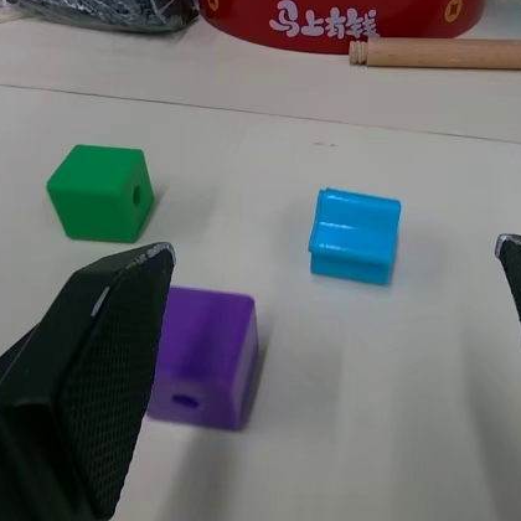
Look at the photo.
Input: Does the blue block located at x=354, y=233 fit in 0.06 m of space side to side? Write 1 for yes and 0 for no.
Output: 1
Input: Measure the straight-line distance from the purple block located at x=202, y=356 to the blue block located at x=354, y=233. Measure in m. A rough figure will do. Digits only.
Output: 0.07
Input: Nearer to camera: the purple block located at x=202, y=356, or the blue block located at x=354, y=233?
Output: purple block
